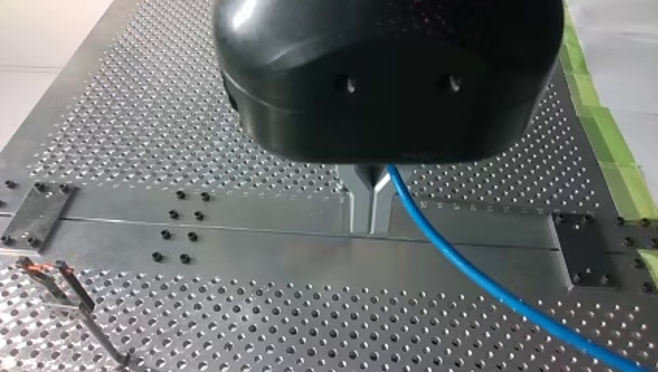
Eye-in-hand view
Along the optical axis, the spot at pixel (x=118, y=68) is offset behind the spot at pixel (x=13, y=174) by 14.8cm.
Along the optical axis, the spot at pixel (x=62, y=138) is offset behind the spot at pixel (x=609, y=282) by 13.5cm.
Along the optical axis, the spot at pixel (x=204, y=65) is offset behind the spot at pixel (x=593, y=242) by 21.6cm.
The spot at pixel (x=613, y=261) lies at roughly 52.4cm from the camera.
